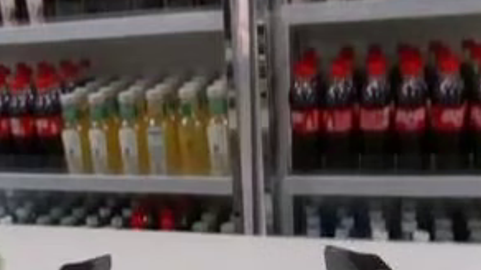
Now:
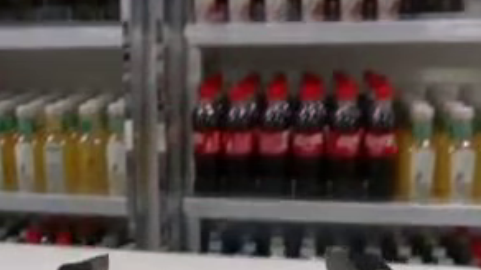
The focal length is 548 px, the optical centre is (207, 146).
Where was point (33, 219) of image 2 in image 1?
[134, 200]
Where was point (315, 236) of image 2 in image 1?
[415, 210]
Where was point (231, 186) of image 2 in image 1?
[331, 163]
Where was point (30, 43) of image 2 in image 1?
[130, 31]
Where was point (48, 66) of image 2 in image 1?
[140, 51]
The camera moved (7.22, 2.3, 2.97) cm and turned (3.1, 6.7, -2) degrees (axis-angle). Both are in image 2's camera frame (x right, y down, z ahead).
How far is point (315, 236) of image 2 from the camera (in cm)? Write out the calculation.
Same point in image 1: (415, 210)
Lens distortion: small
Without the rotation = (415, 210) rotated by (-3.1, -6.7, 2) degrees = (343, 243)
Disparity in x = 343 − 315 = 28 px
Pixels from centre = 343 − 207 = 136 px
Depth = (focal length × move right − pixels from centre × move ahead) ÷ disparity = (548 × 7.22 − 136 × 2.97) ÷ 28 = (3956.56 − 403.92) ÷ 28 = 3552.64 ÷ 28 = 126.9 cm
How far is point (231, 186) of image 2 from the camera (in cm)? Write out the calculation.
Same point in image 1: (331, 163)
Lens distortion: small
Without the rotation = (331, 163) rotated by (-3.1, -6.7, 2) degrees = (264, 195)
Disparity in x = 264 − 231 = 33 px
Pixels from centre = 264 − 207 = 57 px
Depth = (focal length × move right − pixels from centre × move ahead) ÷ disparity = (548 × 7.22 − 57 × 2.97) ÷ 33 = (3956.56 − 169.29) ÷ 33 = 3787.27 ÷ 33 = 114.8 cm
